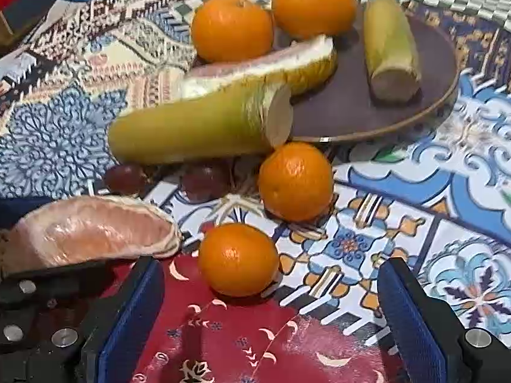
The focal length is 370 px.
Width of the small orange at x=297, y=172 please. approximately 35 millimeters
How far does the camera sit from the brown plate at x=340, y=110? approximately 228 millimeters
